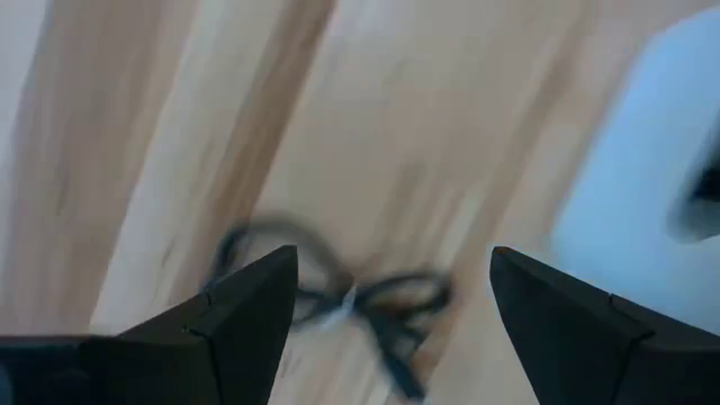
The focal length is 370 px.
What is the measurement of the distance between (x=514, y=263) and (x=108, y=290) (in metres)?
0.151

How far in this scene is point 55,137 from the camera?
5.14 inches

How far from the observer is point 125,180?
13.7 cm

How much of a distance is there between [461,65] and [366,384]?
14.9 centimetres

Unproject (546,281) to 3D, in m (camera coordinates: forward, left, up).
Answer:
(0.080, -0.041, -0.017)

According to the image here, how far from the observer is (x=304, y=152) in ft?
0.478

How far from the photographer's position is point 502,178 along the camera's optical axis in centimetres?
16.1

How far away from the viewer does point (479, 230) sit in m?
0.165

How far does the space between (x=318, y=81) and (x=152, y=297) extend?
110 millimetres

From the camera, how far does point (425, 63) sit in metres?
0.146

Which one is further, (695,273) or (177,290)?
(695,273)

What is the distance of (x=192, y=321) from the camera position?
6.3 cm

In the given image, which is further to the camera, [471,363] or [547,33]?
[471,363]

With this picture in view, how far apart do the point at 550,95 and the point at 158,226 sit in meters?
0.172

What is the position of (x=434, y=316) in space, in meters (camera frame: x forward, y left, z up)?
(0.170, -0.034, -0.052)

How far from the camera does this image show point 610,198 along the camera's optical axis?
0.532 feet

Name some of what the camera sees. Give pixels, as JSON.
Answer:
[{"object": "small black USB cable", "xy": [338, 298]}]
